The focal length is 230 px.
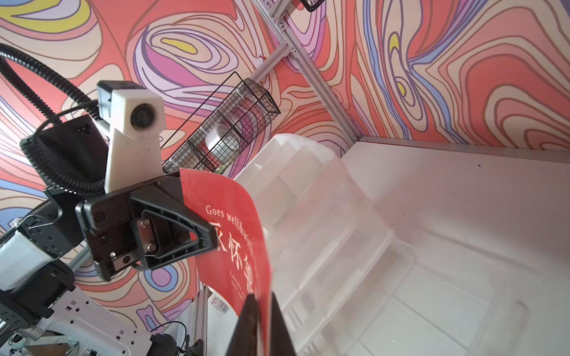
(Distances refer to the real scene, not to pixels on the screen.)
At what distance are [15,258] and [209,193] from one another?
15.13 inches

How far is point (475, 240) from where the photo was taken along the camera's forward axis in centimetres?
36.3

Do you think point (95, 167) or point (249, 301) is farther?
point (95, 167)

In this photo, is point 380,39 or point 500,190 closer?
point 500,190

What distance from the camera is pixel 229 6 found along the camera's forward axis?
65.3 cm

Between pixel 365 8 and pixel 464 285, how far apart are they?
0.489 m

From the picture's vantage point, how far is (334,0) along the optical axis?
52.3cm

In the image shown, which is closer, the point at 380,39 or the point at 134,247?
the point at 134,247

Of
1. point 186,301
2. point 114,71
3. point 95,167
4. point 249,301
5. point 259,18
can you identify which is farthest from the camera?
point 186,301

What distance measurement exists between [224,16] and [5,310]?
0.772 metres

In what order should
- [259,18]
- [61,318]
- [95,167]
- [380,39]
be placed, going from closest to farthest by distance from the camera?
[95,167] < [61,318] < [380,39] < [259,18]

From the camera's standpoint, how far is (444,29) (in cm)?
40.5

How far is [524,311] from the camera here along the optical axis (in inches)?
11.18

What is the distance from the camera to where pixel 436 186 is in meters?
0.471

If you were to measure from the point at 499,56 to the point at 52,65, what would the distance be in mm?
960

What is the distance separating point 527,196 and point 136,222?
50.4 centimetres

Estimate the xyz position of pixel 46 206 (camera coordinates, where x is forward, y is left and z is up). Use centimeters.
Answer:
(23.8, 28.1, -3.2)

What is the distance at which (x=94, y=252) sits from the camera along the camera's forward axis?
0.171 meters

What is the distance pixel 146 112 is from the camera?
172mm

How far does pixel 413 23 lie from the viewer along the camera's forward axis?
435mm

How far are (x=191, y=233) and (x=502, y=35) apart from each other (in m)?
0.480

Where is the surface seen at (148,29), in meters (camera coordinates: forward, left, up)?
(0.595, 0.386, 0.391)

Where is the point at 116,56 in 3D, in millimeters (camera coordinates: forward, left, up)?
(581, 473, 317)
